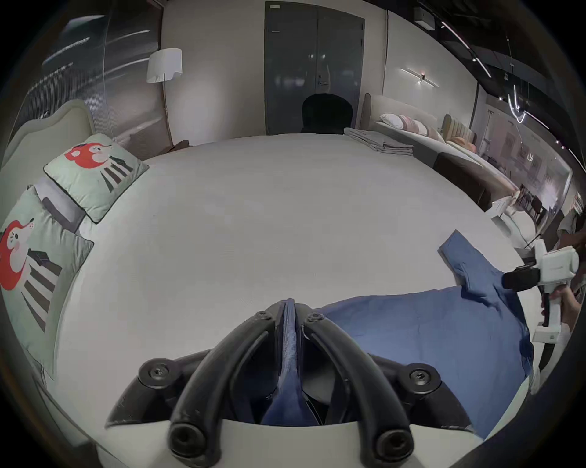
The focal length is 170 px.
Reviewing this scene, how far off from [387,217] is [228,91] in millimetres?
2434

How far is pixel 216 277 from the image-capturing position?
0.789 feet

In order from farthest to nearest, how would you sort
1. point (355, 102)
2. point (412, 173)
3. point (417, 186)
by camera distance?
point (355, 102)
point (412, 173)
point (417, 186)

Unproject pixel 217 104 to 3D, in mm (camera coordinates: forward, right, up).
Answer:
(1712, -990, 1680)

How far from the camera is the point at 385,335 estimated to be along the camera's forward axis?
0.17m

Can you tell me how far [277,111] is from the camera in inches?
79.50

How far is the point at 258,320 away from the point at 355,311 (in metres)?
0.16

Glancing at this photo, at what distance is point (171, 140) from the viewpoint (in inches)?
66.22

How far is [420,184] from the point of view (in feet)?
1.66

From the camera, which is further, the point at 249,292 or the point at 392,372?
the point at 249,292

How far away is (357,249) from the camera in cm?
28.6

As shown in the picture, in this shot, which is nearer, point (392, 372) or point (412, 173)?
point (392, 372)

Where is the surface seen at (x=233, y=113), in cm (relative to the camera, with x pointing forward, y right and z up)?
(186.0, -80.4, 160.6)

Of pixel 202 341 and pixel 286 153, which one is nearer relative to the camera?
pixel 202 341

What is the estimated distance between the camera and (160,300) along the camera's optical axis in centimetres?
20.2

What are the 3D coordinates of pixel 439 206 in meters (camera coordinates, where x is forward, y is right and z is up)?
(0.410, 0.454, 0.084)

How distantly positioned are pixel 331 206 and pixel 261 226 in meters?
0.16

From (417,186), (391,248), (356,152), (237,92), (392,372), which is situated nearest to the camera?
(392,372)

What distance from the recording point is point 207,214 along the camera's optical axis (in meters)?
0.35

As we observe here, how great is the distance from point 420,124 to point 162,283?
3.40 meters

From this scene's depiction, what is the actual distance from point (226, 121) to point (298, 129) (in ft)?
3.43

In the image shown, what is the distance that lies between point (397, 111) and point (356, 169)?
2.71 m

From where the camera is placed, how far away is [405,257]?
0.27 meters
